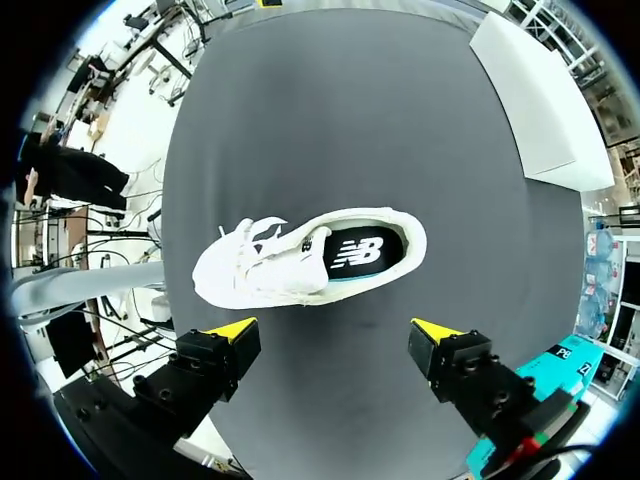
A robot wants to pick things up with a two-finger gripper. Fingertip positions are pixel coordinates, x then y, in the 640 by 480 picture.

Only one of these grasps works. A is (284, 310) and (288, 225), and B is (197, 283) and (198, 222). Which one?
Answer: A

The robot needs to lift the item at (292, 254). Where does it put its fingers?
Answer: [[279, 226], [290, 312]]

